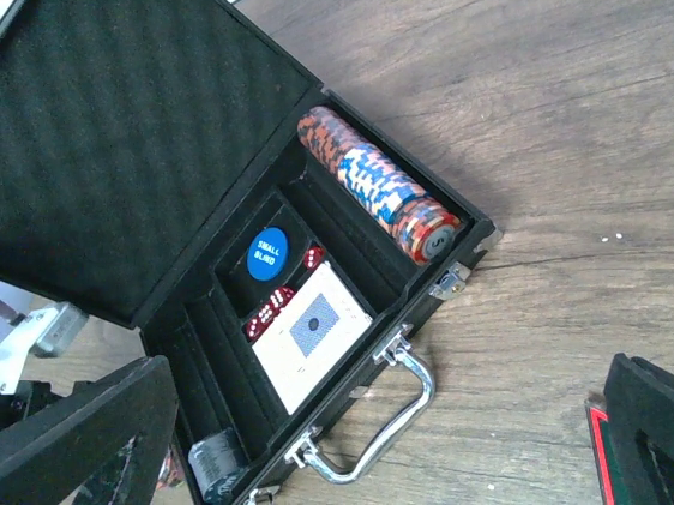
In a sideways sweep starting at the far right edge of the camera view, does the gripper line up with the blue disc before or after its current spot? after
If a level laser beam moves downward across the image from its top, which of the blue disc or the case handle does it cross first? the blue disc
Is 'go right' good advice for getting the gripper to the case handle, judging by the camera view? no
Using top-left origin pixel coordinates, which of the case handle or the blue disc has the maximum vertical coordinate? the case handle
